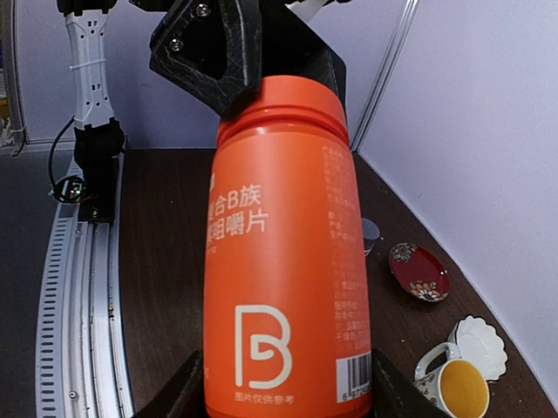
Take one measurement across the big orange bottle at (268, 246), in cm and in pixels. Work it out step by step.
True size ≈ 4.5 cm
Endpoints: (207, 246), (362, 246)
Apparent size = 362 - 207 = 155 px
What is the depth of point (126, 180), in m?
0.556
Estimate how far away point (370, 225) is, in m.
0.471
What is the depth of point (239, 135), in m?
0.088
